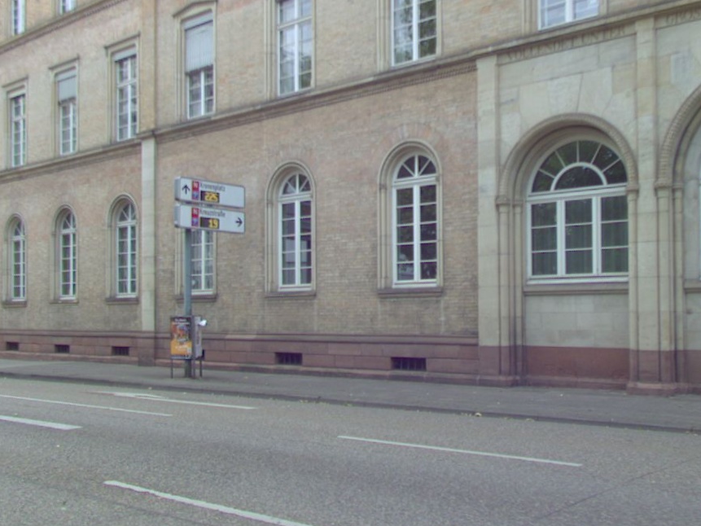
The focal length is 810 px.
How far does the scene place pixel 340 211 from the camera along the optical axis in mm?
16854

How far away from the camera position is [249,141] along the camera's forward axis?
18.8 metres

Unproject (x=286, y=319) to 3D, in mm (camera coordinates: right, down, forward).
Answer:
(-1401, 1213, 17787)

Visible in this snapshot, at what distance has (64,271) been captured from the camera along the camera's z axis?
2512cm

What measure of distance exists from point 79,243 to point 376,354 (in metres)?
11.7

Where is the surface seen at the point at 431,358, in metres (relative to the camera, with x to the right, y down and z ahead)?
(1.52, 1.75, 15.13)

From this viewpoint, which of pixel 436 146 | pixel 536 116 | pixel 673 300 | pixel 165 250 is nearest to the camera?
pixel 673 300

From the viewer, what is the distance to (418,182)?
52.1 ft

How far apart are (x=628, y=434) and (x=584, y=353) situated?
14.0 ft

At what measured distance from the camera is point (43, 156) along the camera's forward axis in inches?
999

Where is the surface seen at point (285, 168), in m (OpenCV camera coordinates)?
(-1.43, -2.03, 17.99)

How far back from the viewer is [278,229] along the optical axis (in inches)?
722

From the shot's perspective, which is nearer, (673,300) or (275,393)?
(673,300)

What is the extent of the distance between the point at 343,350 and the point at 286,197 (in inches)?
150

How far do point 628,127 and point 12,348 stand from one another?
21036 mm

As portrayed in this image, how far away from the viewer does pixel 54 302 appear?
2469 centimetres

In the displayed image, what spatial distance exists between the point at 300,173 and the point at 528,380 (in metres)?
6.87

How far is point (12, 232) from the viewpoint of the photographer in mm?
26838

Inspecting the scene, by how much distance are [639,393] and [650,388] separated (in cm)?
19

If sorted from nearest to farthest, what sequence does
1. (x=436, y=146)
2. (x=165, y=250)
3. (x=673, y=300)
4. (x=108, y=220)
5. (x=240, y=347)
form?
(x=673, y=300), (x=436, y=146), (x=240, y=347), (x=165, y=250), (x=108, y=220)

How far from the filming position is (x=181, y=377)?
18.3 m

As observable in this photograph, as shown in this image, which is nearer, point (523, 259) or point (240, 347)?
point (523, 259)

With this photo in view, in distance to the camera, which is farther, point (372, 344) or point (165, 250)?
point (165, 250)
